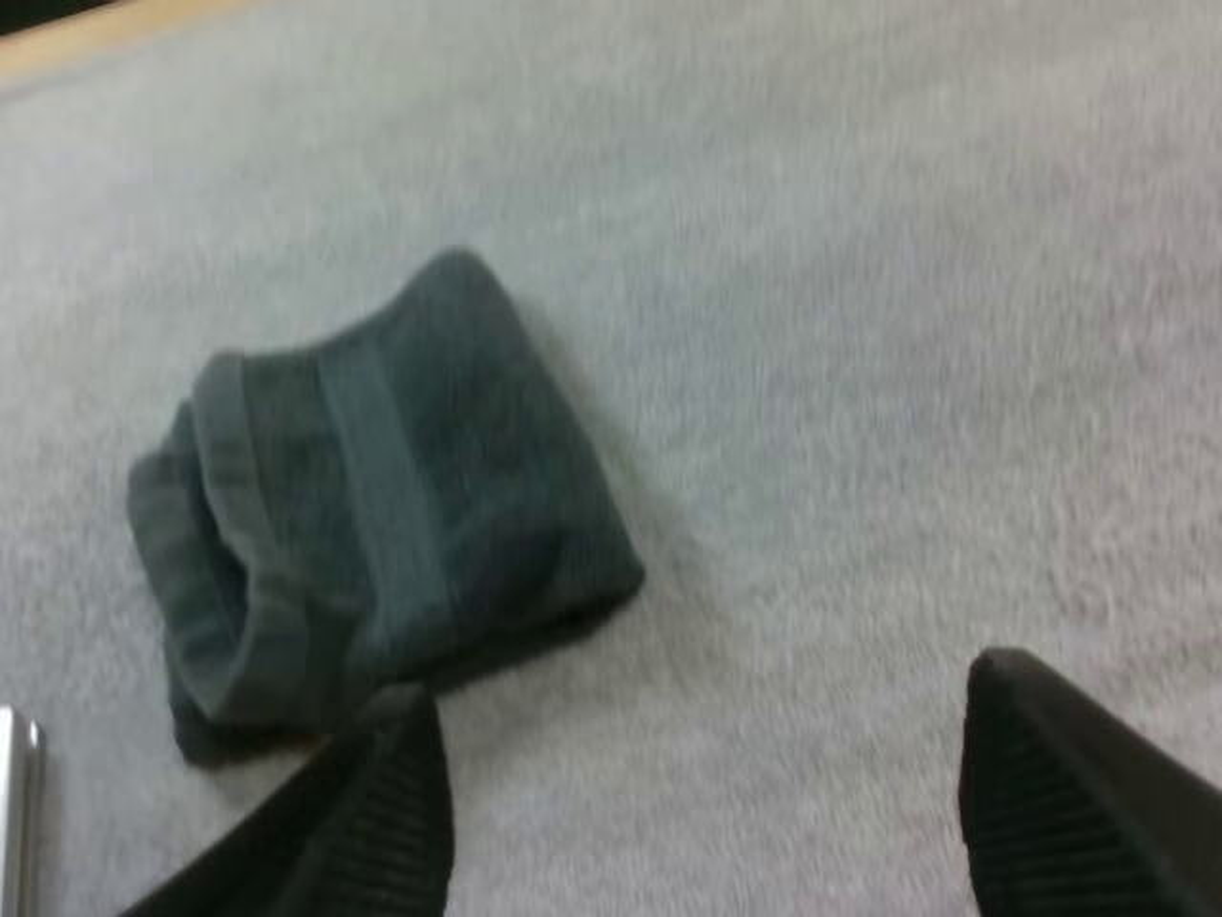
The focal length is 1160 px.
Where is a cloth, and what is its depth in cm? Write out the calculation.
Position in the image: (371, 507)
Endpoints: (155, 595), (573, 416)
Size in the image = √((573 − 155)² + (595 − 416)²) = 455 px
Physical size ≈ 13.6 cm
Depth = focal length × physical size ÷ size in the image = 1160 × 13.6 ÷ 455 = 34.7 cm
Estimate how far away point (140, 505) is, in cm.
36.5
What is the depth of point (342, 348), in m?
0.42
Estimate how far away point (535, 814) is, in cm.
31.5
